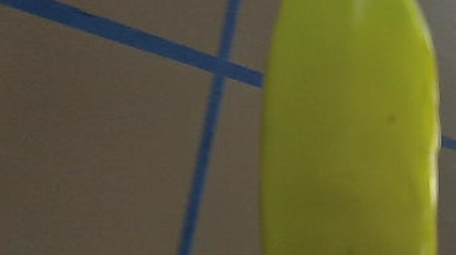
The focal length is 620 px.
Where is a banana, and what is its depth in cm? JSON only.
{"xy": [351, 79], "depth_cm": 10.3}
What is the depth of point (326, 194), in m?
0.105
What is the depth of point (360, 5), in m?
0.105
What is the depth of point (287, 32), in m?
0.110
